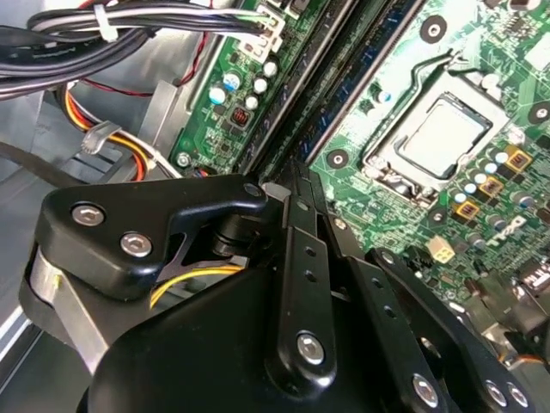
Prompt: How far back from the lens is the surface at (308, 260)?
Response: 91 mm

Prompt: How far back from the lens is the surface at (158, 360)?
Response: 56 mm

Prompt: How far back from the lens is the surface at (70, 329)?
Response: 72 mm

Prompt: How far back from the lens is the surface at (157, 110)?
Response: 180 mm

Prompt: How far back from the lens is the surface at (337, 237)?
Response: 120 mm

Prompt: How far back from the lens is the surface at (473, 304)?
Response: 240 mm

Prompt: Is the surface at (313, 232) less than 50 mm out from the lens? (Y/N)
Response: N

